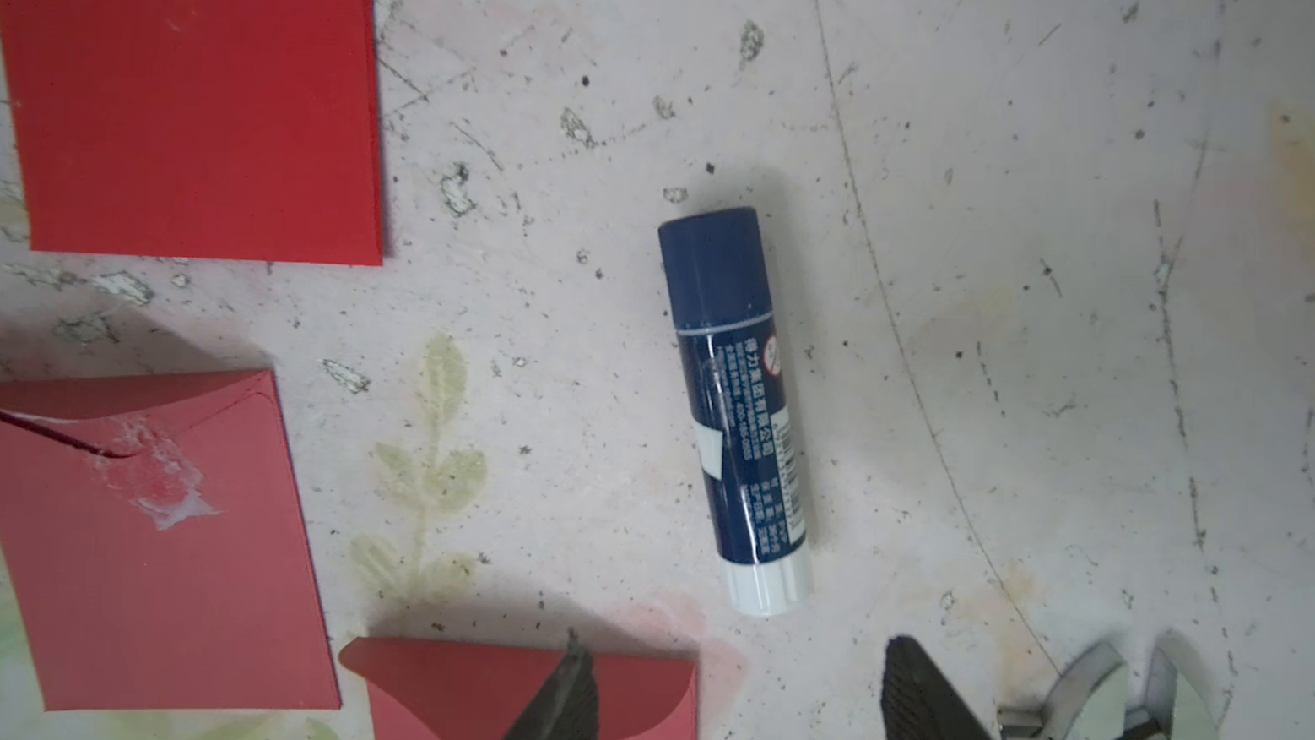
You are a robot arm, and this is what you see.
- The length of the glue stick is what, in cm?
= 9.7
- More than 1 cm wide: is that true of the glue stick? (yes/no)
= Yes.
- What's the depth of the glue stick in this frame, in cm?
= 13.9
